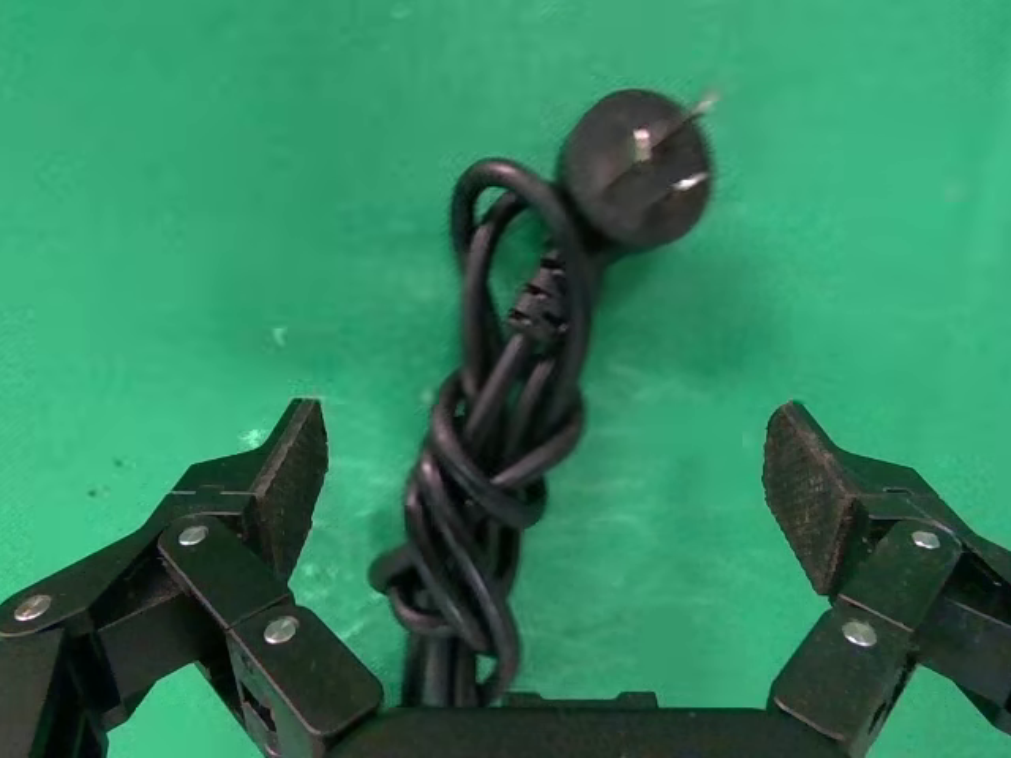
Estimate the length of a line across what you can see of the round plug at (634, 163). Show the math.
Physical span ≈ 3.5 cm
Edge pixels: (633, 248), (636, 90)
Apparent span = √((636 - 633)² + (248 - 90)²) = 158 px
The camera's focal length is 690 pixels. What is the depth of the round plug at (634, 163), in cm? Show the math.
Depth = focal length · physical span / apparent span = 690 · 3.5 / 158 = 15.3 cm
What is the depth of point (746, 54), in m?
0.176
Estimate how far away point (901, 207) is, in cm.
18.4
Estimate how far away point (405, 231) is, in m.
0.185
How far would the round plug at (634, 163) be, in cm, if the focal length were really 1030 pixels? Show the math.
Depth = focal length · physical span / apparent span = 1030 · 3.5 / 158 = 22.8 cm
